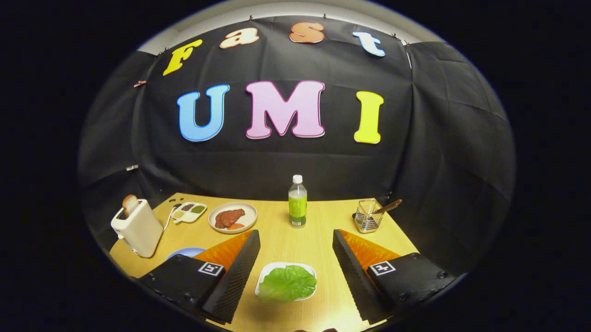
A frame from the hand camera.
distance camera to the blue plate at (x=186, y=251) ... 304 millimeters
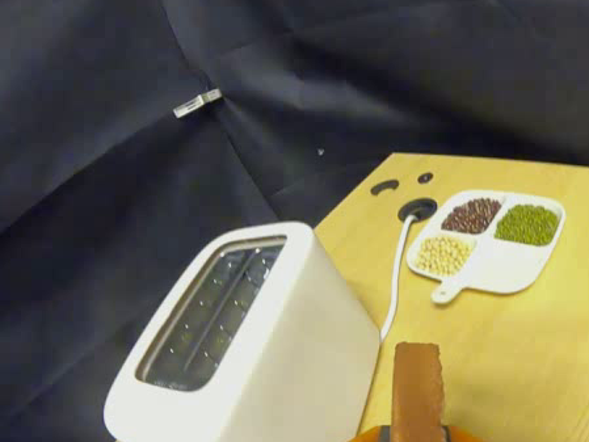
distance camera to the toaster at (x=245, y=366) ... 236 millimeters
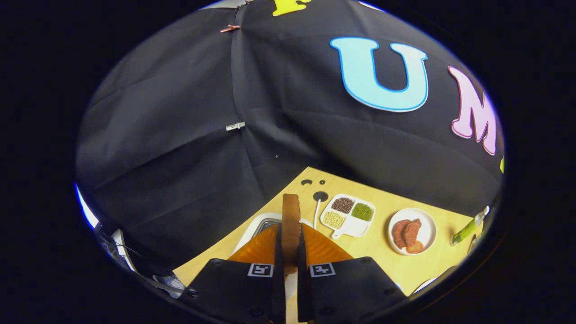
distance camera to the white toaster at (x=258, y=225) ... 255 millimeters
